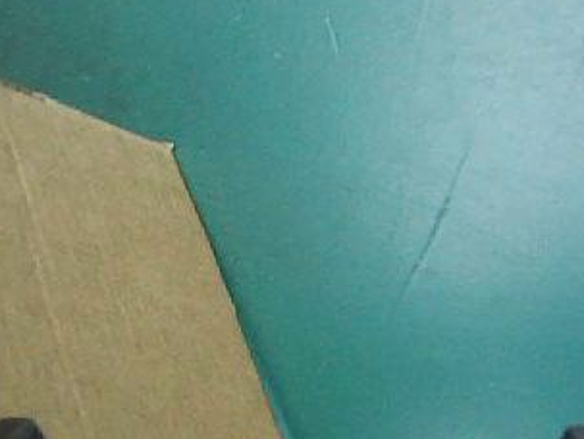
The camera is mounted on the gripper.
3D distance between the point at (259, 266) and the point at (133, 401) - 8 cm
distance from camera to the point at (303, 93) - 25 cm
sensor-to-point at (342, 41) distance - 24 cm
